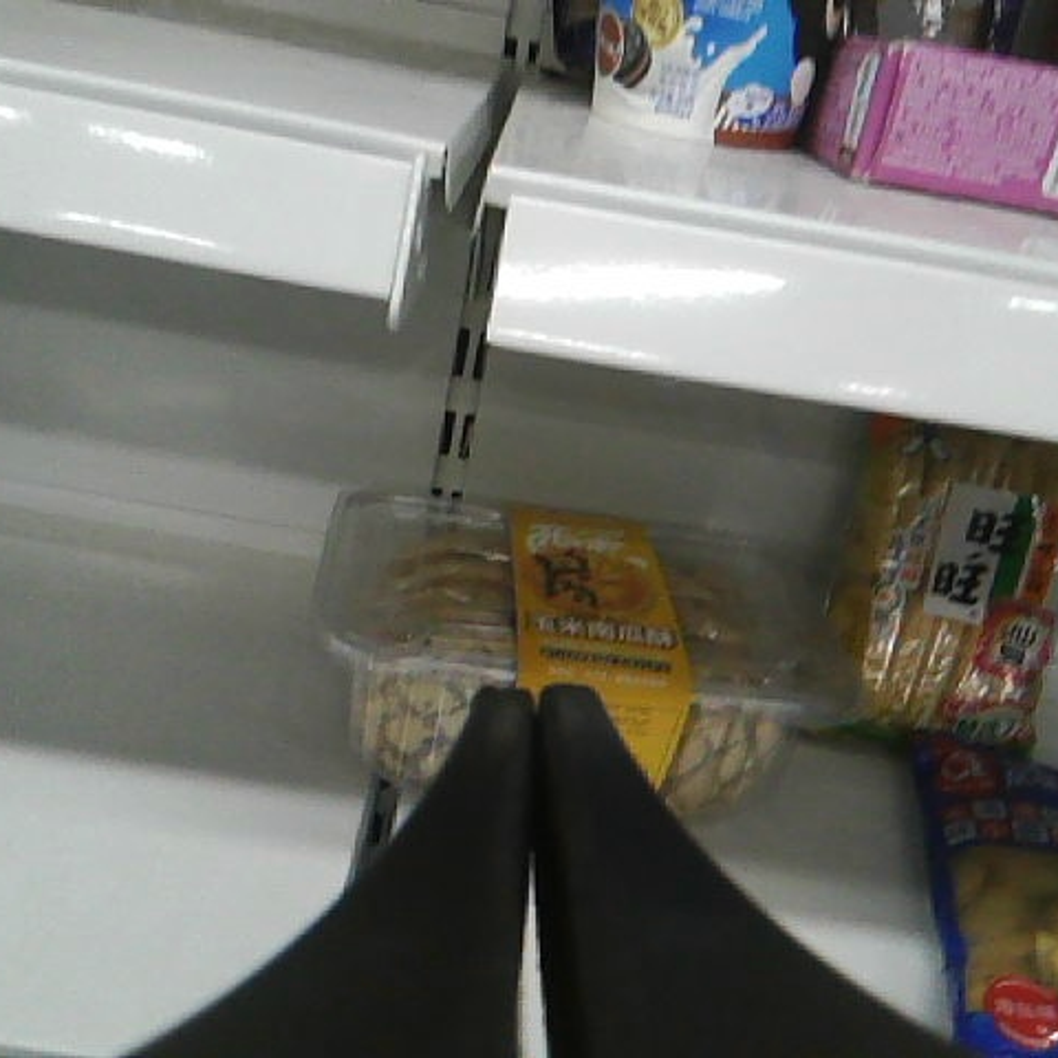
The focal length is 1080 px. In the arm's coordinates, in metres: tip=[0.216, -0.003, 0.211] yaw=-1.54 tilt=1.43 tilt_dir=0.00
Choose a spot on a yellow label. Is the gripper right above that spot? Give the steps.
Yellow label: pixel (596, 618)
Going straight down, the gripper lands: below the image
Error right in the image ≈ 0.064 m
Error up in the image ≈ 0.296 m
Image right, in the arm's axes = (cos(yaw), sin(yaw)) = (cos(-1.54), sin(-1.54)) = (0.031, -1.000)
Image up, in the arm's axes = (-sin(yaw), cos(yaw)) = (1.000, 0.031)
Move = error right × image right + error up × image up = 0.064 × (0.031, -1.000) + 0.296 × (1.000, 0.031) = (0.298, -0.055) m
Target = tip + move = (0.216, -0.003) + (0.298, -0.055) = (0.514, -0.058) m
Length of the move = √(0.298² + (-0.055)²) = 0.303 m
Lined up (within 0.02 m)? 0.303 ≥ 0.02, so no
